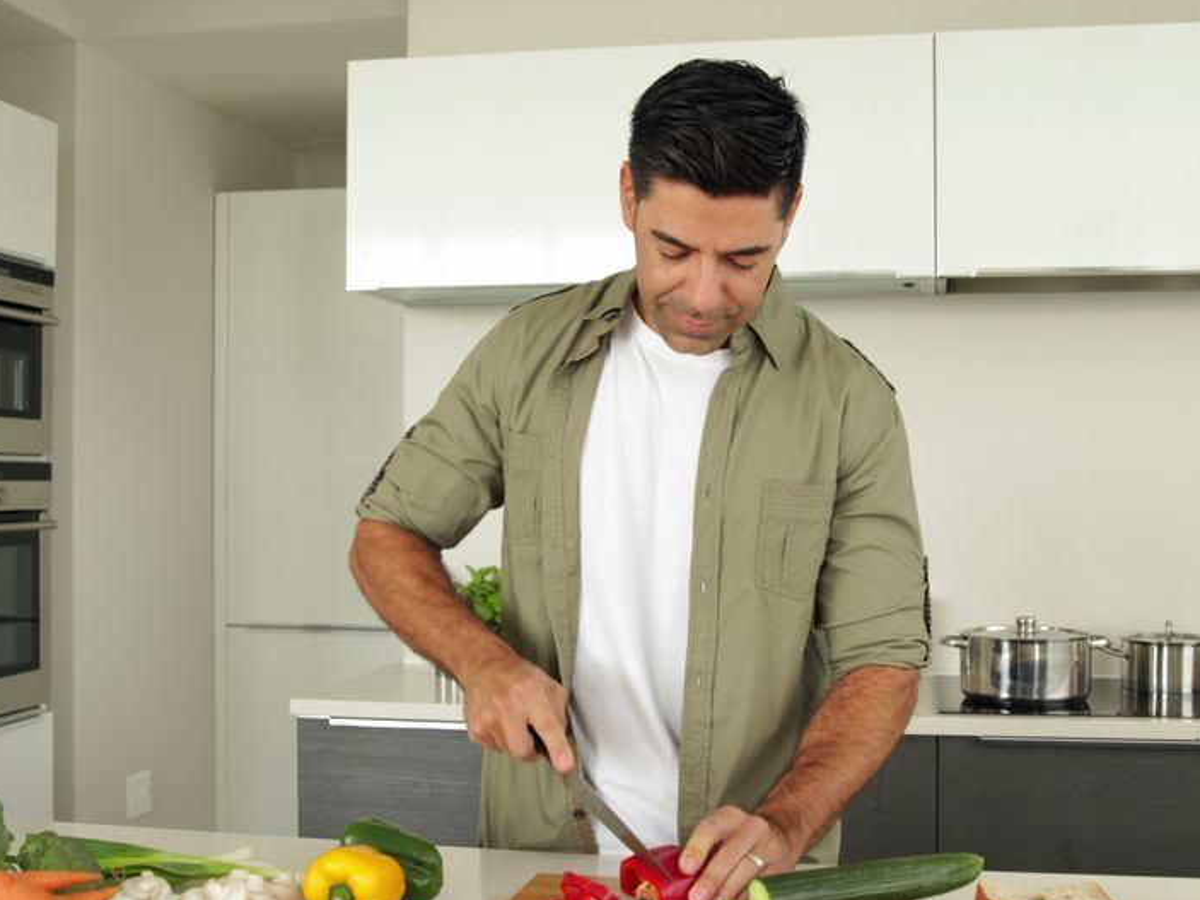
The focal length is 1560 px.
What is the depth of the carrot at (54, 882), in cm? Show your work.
Edges: (19, 879), (102, 879)
True size: about 8.0 cm
Size in the image = 102 - 19 = 83 px
Distance = focal length * true size / size in the image = 1560 * 8.0 / 83 = 150.4 cm
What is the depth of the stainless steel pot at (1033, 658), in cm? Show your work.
Edges: (938, 643), (1107, 643)
True size: about 34.9 cm
Size in the image = 1107 - 938 = 169 px
Distance = focal length * true size / size in the image = 1560 * 34.9 / 169 = 322.2 cm
